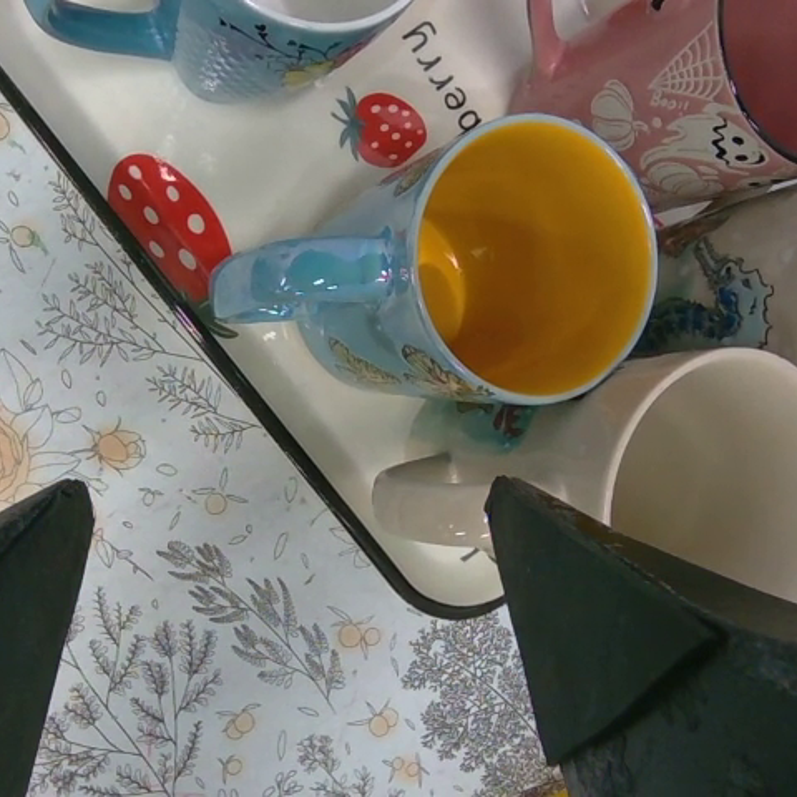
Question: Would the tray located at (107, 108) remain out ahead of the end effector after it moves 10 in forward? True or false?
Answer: False.

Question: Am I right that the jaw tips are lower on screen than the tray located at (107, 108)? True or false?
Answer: True.

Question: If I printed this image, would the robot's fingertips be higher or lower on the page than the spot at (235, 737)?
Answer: Higher.

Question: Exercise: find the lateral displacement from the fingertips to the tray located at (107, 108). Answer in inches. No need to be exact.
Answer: Left: 3 in.

